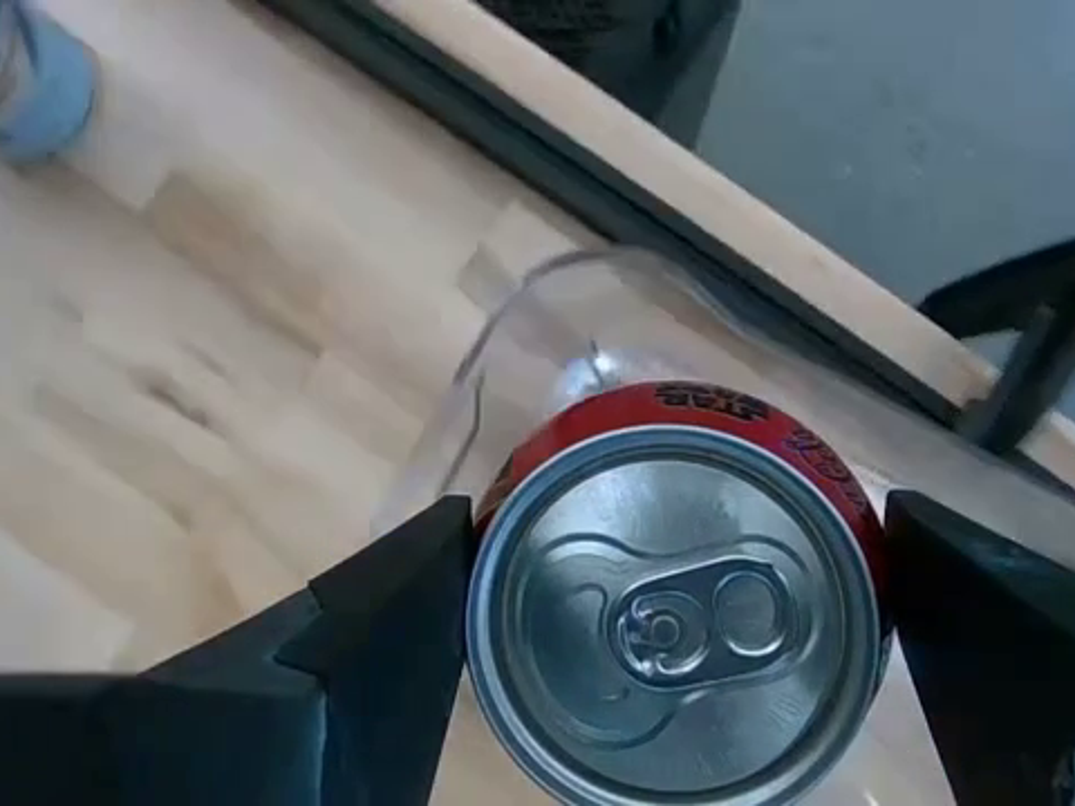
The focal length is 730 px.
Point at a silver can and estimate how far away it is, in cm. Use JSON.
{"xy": [677, 634], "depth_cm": 9.3}
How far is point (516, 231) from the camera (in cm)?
28.0
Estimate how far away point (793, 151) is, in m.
1.101
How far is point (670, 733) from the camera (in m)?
0.093
